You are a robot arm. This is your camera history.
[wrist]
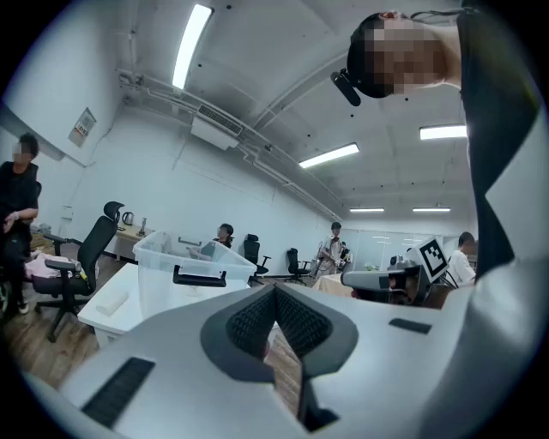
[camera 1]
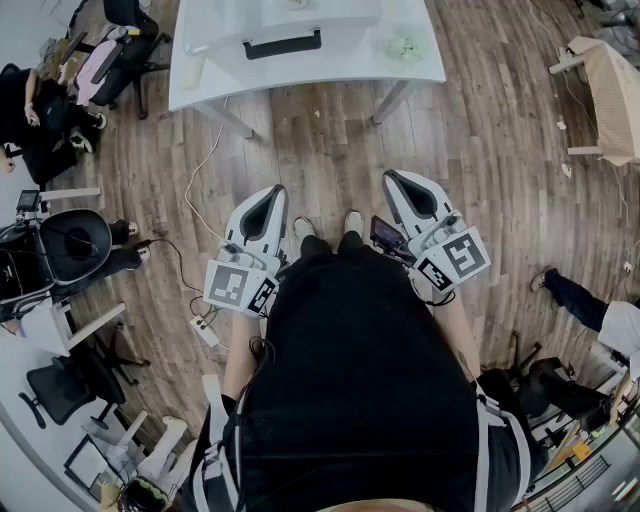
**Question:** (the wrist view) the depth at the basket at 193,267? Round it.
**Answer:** Approx. 0.3 metres.

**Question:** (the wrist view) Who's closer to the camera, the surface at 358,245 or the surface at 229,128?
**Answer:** The surface at 229,128.

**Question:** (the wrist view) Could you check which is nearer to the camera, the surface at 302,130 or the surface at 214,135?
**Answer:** The surface at 214,135.

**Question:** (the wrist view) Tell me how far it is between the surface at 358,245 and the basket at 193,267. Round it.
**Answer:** Approx. 5.9 metres.

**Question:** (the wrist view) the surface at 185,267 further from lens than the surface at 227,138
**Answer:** Nope.

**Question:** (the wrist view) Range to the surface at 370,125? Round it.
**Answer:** Approx. 1.9 metres.

